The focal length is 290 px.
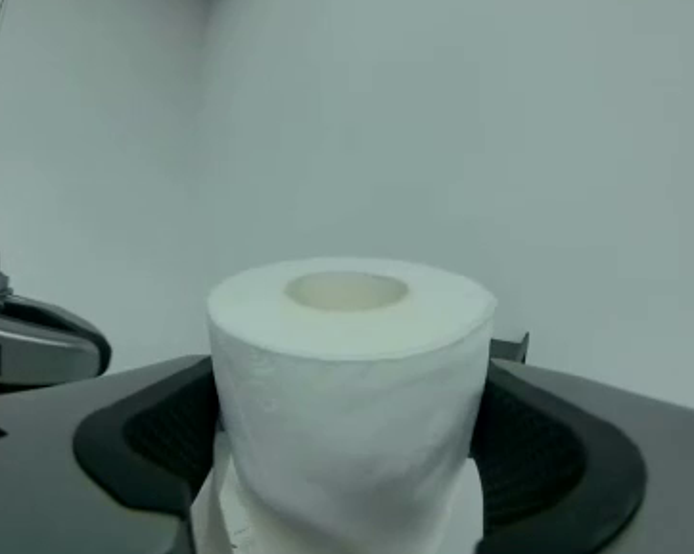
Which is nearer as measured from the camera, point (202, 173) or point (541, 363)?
point (541, 363)

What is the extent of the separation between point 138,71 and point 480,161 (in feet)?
4.19

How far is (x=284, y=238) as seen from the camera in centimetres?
62.3

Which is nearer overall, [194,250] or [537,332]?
[537,332]

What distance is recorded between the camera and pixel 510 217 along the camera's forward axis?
326mm

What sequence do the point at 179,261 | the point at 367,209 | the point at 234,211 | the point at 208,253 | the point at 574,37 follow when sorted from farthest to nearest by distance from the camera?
the point at 179,261, the point at 208,253, the point at 234,211, the point at 367,209, the point at 574,37

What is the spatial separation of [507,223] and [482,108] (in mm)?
159

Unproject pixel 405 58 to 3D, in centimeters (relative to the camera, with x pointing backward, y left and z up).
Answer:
(-38.0, -9.9, 35.0)

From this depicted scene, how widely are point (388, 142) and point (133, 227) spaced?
99.4 centimetres

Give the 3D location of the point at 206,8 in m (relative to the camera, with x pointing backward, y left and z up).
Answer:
(-0.911, 0.682, 1.229)

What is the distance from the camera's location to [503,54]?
0.29 meters

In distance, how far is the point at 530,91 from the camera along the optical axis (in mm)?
278

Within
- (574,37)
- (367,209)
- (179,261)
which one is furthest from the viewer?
(179,261)

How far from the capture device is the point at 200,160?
0.94 meters

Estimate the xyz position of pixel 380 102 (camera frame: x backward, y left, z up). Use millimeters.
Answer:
(-425, -58, 290)

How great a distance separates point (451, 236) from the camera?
0.38 meters

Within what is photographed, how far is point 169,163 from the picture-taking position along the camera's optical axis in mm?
976

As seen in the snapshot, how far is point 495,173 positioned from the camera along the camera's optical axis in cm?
32.9

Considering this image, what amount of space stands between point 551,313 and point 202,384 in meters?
0.37

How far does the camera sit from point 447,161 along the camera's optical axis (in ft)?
1.21

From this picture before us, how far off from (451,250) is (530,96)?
0.745ft

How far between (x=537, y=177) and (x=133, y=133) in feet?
4.11

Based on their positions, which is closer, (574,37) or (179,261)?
(574,37)
